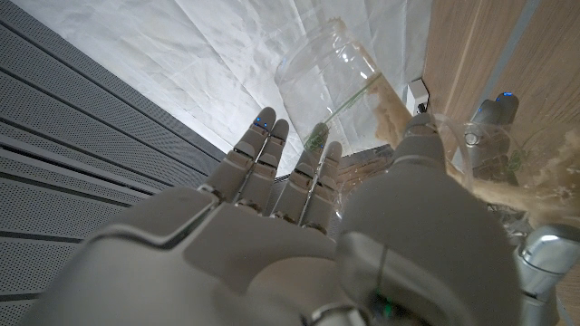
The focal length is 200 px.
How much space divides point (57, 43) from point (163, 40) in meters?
0.972

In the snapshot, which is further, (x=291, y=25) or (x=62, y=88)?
(x=62, y=88)

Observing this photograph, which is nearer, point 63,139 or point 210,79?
point 210,79

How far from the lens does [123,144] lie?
1.172m

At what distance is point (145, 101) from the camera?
4.171ft

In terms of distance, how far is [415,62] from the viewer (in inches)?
25.40

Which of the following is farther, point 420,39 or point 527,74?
point 420,39

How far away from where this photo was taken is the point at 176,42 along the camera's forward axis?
0.519 metres

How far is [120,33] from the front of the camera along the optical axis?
492 millimetres

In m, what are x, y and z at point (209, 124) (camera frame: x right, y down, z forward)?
(-0.320, -0.161, 0.770)

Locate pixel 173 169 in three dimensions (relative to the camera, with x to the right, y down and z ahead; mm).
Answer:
(-844, -2, 1416)

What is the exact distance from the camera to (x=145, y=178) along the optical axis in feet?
4.088

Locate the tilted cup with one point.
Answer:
(331, 77)

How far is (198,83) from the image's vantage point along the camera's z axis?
62.3 cm

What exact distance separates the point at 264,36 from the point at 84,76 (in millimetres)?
1160

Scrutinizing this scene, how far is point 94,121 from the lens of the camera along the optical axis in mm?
1072

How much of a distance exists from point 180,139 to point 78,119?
21.47 inches

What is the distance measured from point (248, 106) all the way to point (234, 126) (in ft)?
0.380
